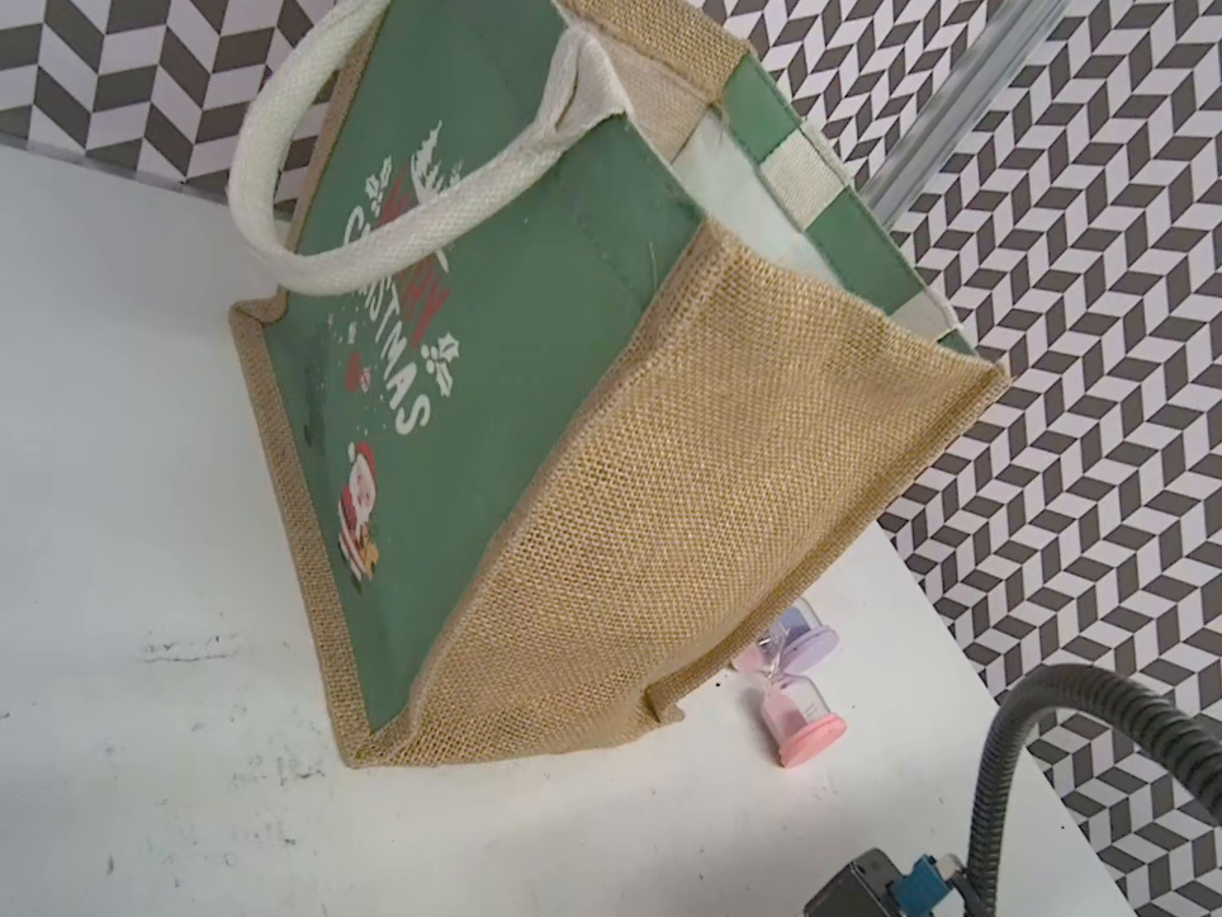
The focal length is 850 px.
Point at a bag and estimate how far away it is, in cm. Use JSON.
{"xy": [601, 374], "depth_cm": 24.0}
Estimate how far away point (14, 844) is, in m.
0.25
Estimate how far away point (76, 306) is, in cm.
38.0
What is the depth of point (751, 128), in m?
0.43
